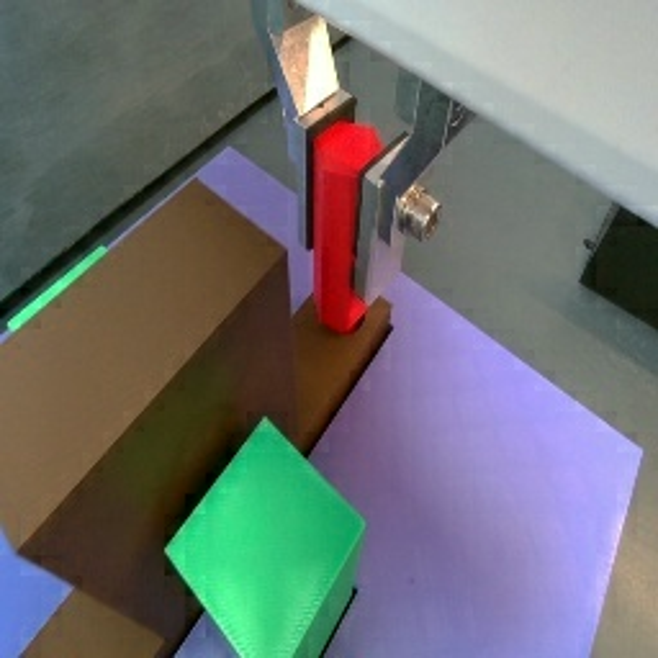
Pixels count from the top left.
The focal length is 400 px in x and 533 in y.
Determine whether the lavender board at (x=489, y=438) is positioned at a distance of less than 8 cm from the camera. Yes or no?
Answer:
No
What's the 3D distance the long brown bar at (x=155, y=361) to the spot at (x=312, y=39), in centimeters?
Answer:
Roughly 9.0 cm
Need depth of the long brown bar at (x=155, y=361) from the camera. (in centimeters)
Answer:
Roughly 7.4 cm
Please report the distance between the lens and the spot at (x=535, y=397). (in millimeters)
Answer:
Roughly 161 mm
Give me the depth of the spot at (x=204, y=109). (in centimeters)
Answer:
Roughly 32.0 cm
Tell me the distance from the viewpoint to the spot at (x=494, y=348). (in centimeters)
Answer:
Roughly 17.2 cm
